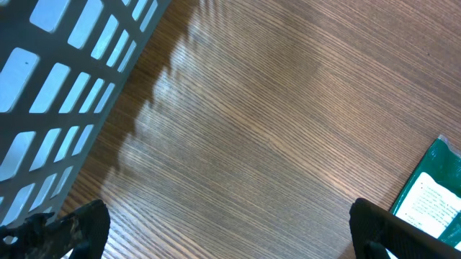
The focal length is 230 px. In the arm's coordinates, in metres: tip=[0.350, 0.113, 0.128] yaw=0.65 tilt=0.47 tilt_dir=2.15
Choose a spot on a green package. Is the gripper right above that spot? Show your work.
Green package: at (439, 165)
Where the gripper would land: (225, 165)
Error right in the picture: about 0.222 m
Error up in the picture: about 0.001 m
Picture right, in the arm's axes = (cos(yaw), sin(yaw)) = (cos(0.65), sin(0.65)) = (0.796, 0.605)
Picture up, in the arm's axes = (-sin(yaw), cos(yaw)) = (-0.605, 0.796)
Move = error right * picture right + error up * picture up = 0.222 * (0.796, 0.605) + 0.001 * (-0.605, 0.796) = (0.176, 0.135) m
New position = tip + move = (0.350, 0.113) + (0.176, 0.135) = (0.526, 0.248) m
Distance to move = sqrt(0.176^2 + 0.135^2) = 0.222 m
Lined up (within 0.02 m)? 0.222 >= 0.02, so no
